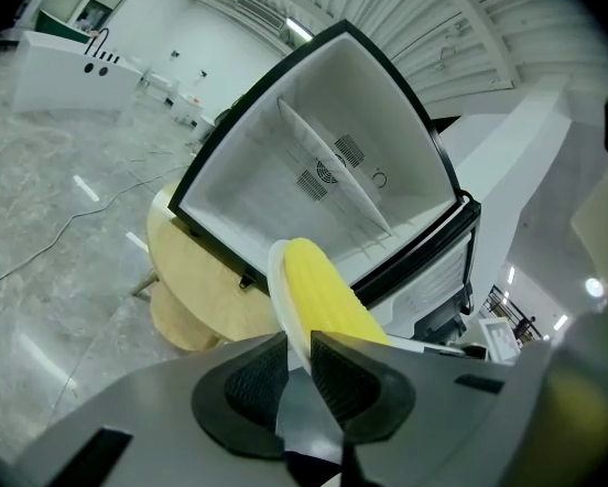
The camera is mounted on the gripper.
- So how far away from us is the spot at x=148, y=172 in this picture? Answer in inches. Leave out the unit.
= 44.5
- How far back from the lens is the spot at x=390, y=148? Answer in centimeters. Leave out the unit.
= 38.1
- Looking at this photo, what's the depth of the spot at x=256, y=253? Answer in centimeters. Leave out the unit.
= 36.1
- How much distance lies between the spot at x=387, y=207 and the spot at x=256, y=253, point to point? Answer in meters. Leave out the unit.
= 0.376
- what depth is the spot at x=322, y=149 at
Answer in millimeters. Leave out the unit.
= 301
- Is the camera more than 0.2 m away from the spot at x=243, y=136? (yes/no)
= Yes
